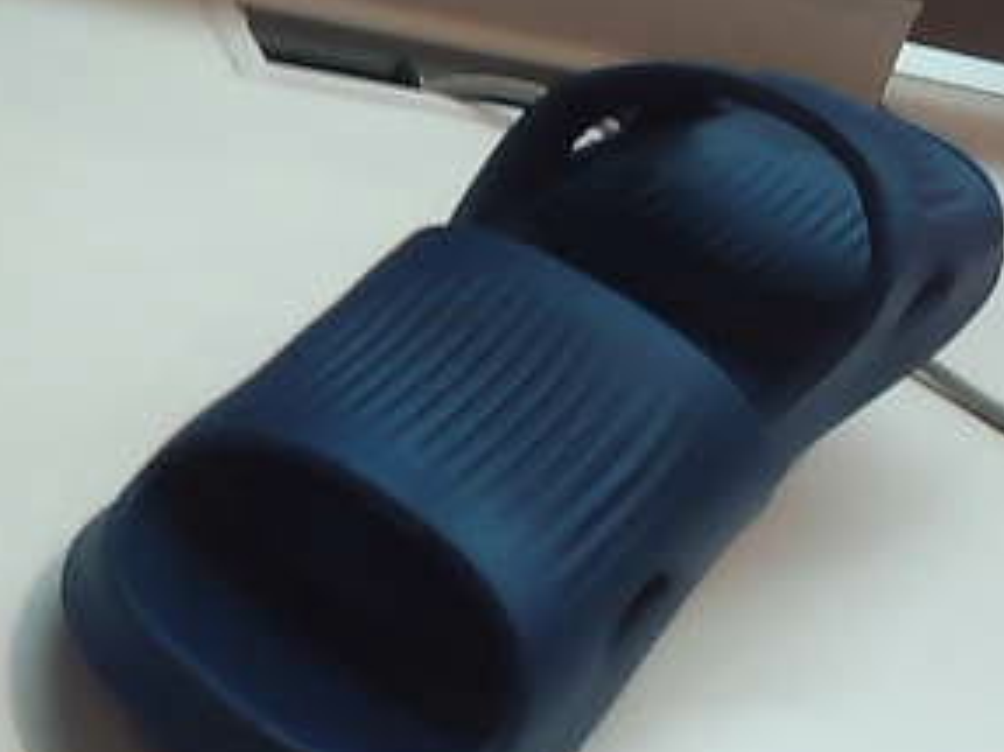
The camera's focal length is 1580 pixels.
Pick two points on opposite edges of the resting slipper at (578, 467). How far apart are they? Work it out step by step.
Real size ≈ 10.3 cm
Opposite edges: (371, 270), (695, 579)
Apparent size = √((695 − 371)² + (579 − 270)²) = 448 px
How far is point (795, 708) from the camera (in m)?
0.398
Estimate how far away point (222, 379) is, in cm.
43.2
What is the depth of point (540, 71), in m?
0.714
